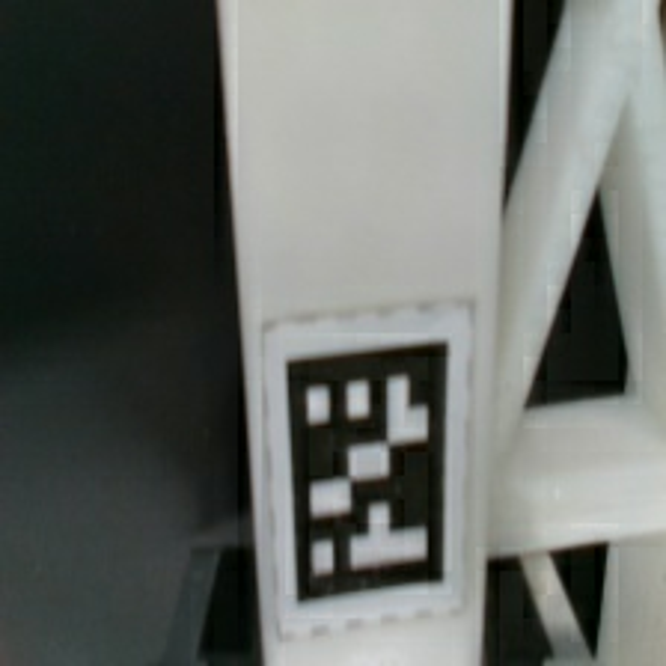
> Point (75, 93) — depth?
About 8.5 cm.
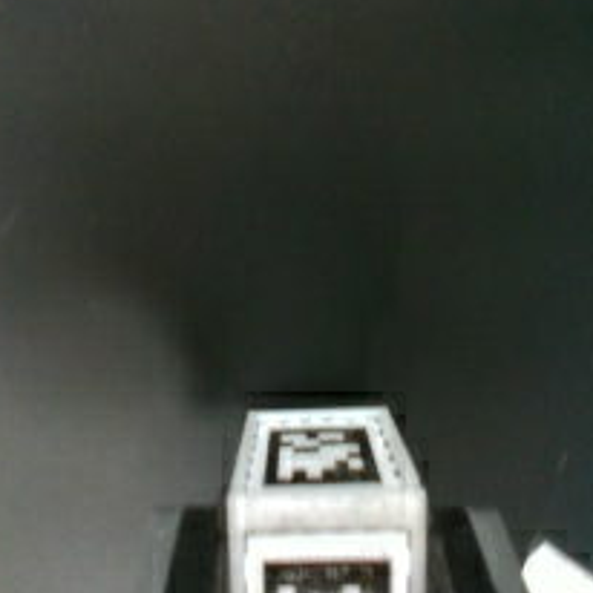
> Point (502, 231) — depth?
About 10.9 cm.
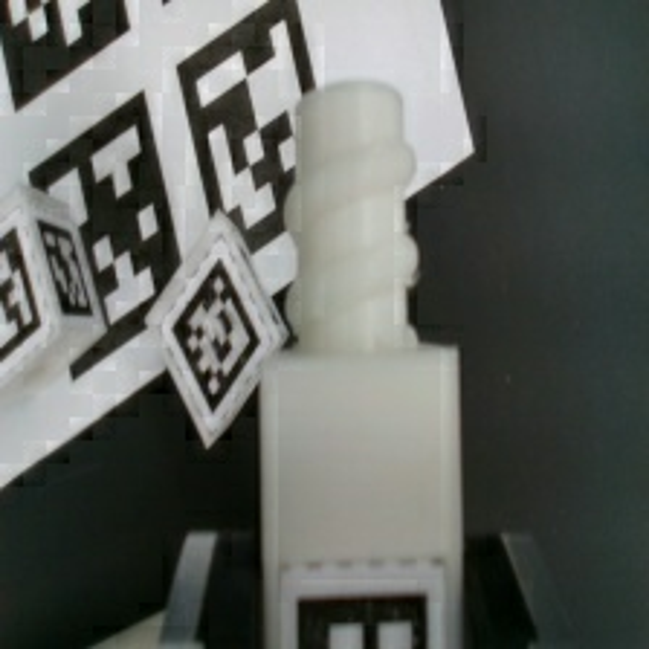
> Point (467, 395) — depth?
About 17.3 cm.
